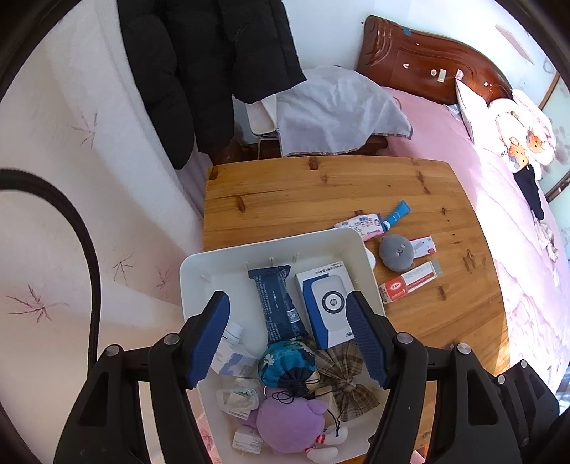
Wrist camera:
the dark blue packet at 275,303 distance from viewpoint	28.0 cm.
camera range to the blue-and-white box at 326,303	27.5 cm.
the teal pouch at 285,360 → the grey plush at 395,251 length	22.5 cm.
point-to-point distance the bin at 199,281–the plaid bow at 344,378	23.2 cm.
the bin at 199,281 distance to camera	27.7 cm.
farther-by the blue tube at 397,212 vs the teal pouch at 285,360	12.7 cm.
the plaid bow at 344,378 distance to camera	23.5 cm.
